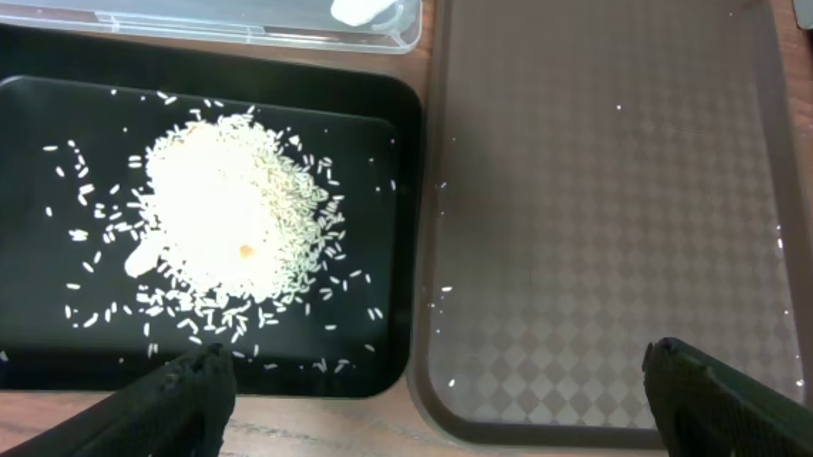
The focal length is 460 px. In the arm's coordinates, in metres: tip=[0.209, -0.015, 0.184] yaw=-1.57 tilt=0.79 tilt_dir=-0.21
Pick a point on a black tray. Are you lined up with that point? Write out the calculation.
Black tray: at (51, 74)
Going straight down, the gripper lands at: (368, 355)
Gap right in the picture ≈ -0.204 m
Gap up in the picture ≈ 0.163 m
Picture right, in the arm's axes = (cos(yaw), sin(yaw)) = (cos(-1.57), sin(-1.57)) = (0.001, -1.000)
Picture up, in the arm's axes = (-sin(yaw), cos(yaw)) = (1.000, 0.001)
Move = gap right × picture right + gap up × picture up = -0.204 × (0.001, -1.000) + 0.163 × (1.000, 0.001) = (0.163, 0.204) m
New position = tip + move = (0.209, -0.015) + (0.163, 0.204) = (0.372, 0.189) m
Length of the move = √(0.163² + 0.204²) = 0.261 m
Lined up (within 0.02 m)? 0.261 ≥ 0.02, so no
